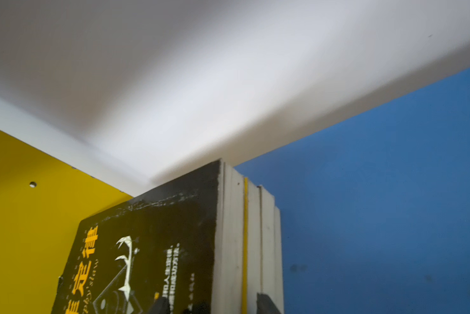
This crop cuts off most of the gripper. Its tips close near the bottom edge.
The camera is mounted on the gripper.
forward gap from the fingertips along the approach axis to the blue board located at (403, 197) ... 0.031 m
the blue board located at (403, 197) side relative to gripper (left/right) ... right
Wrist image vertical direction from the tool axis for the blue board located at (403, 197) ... up
